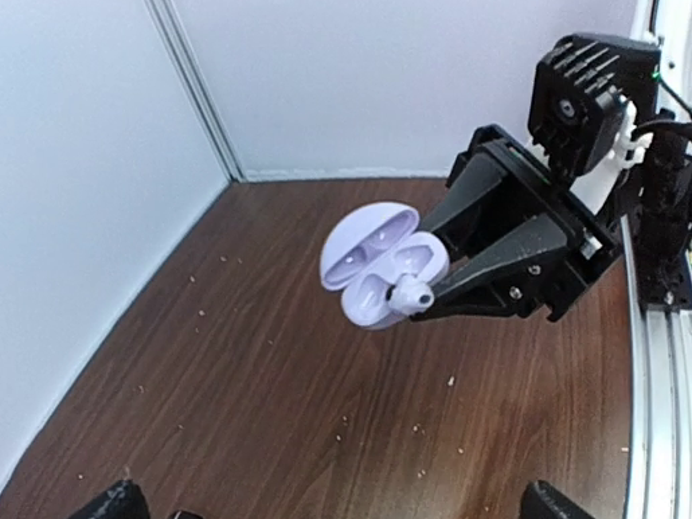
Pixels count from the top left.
Q1. The case at <370, 264> — depth? In cm, please.
A1. 18.4 centimeters

Q2. Estimate the true distance between point <164, 365> and the case at <370, 264>. In cm, please.
A2. 46.7 centimeters

Q3. I want to know how far point <26, 121> is from the camera. In cm, please.
A3. 51.5 centimeters

Q4. the depth at point <606, 104>? In cm, please.
A4. 13.6 centimeters

